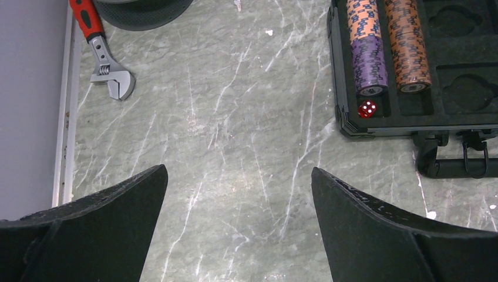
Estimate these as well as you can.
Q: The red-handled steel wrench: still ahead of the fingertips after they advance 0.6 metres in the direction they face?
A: no
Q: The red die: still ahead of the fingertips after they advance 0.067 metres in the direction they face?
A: yes
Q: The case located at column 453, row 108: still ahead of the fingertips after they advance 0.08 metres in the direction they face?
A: yes
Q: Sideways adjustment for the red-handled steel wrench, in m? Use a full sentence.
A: Measured sideways from the fingers, the position of the red-handled steel wrench is 0.214 metres to the left.
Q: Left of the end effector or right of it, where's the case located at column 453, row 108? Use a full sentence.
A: To grasp the case located at column 453, row 108, the jaws have to slide right.
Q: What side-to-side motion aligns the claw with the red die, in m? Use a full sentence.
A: Centering the tool tip on the red die calls for a sideways translation of 0.158 metres to the right.
